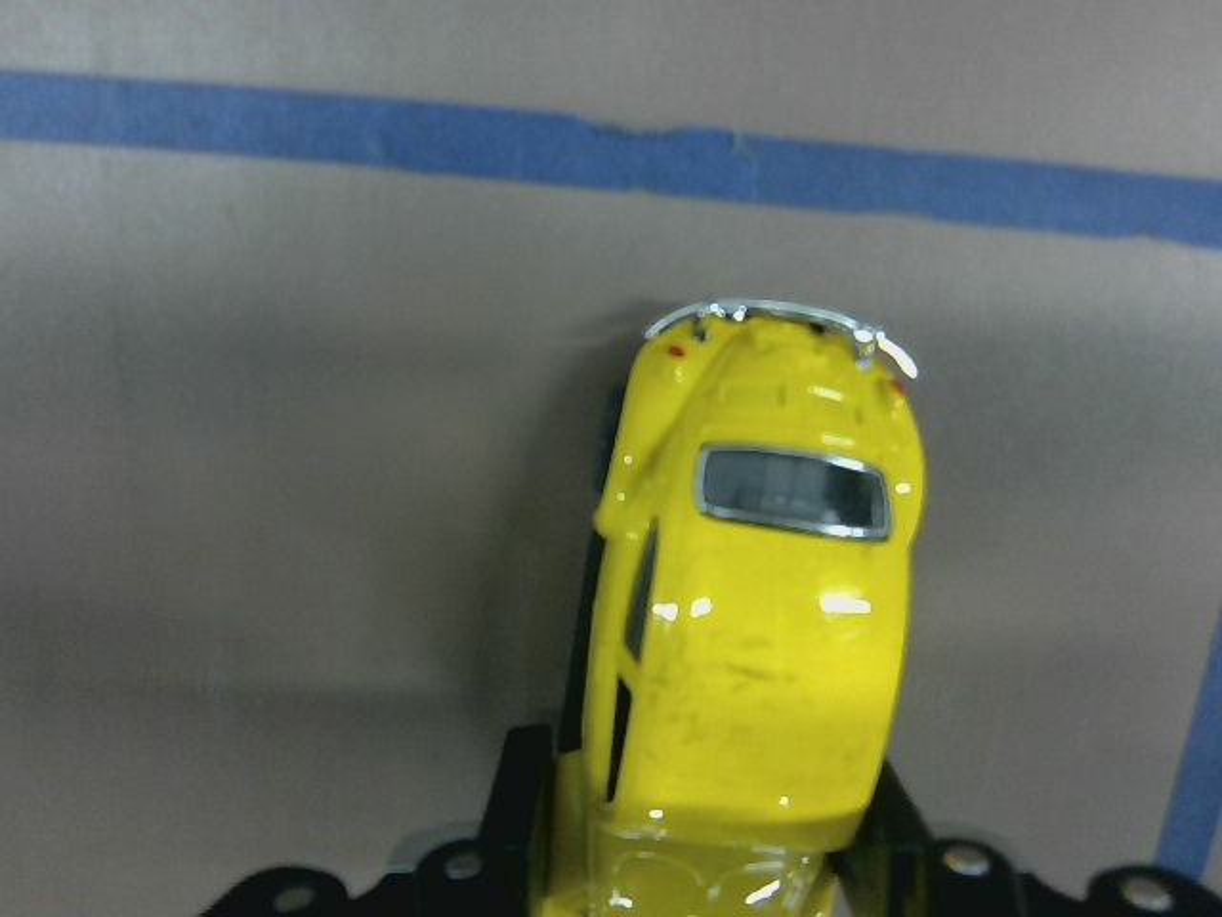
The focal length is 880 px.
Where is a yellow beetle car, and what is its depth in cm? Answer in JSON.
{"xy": [739, 654], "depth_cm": 11.5}
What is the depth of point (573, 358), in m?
0.146
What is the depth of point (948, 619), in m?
0.157
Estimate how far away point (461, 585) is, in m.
0.156
